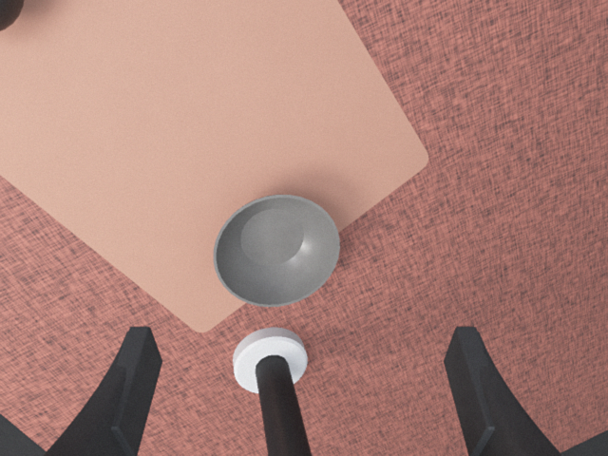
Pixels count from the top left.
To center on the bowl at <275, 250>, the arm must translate left.
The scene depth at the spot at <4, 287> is 0.444 meters.
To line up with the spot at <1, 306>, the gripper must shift left.
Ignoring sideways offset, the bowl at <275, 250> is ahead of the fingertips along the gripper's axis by 0.279 meters.
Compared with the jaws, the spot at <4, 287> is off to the left.
